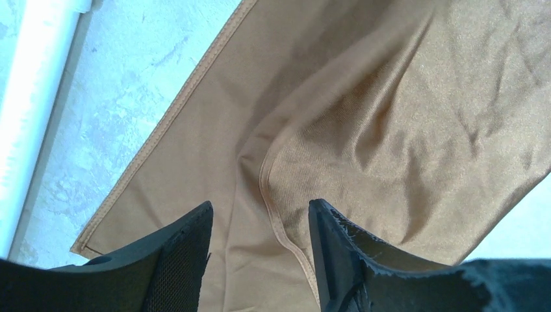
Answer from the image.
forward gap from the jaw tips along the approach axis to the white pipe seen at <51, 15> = 9.8 centimeters
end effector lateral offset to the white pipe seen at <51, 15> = left 13.3 centimeters
